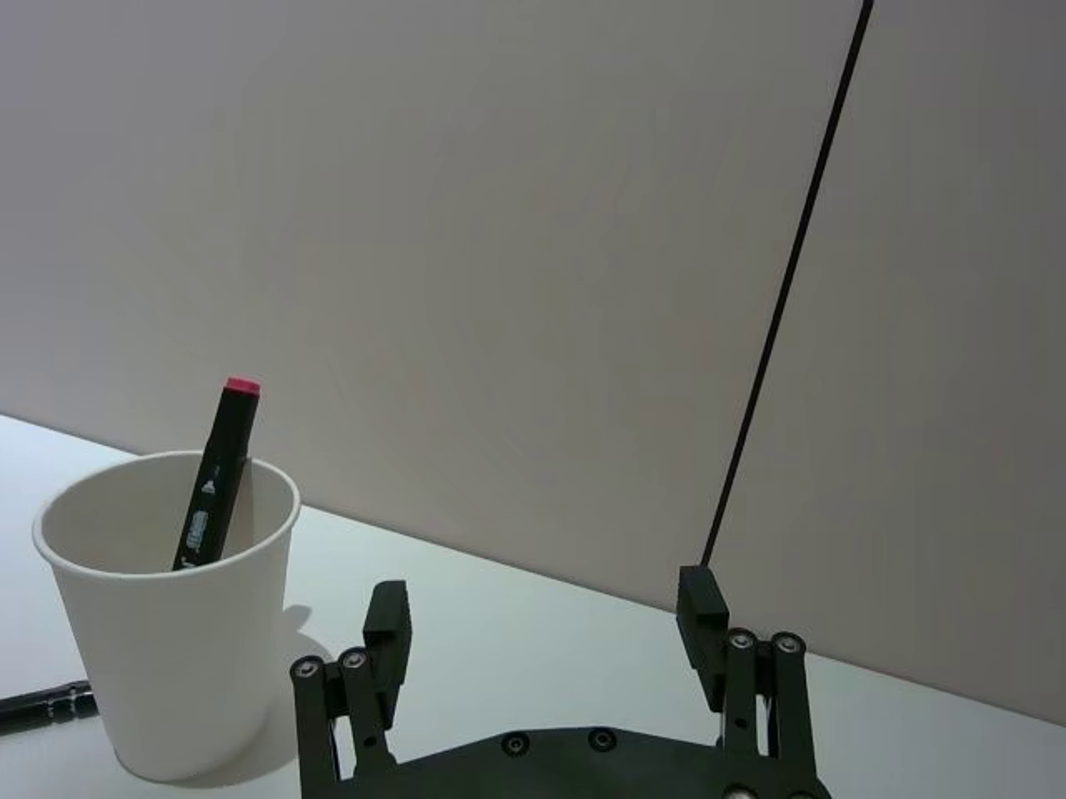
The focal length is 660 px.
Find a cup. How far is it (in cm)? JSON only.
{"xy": [165, 626], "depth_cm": 23.6}
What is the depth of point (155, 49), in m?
0.377
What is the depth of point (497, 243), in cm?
36.1
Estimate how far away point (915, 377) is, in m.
0.321
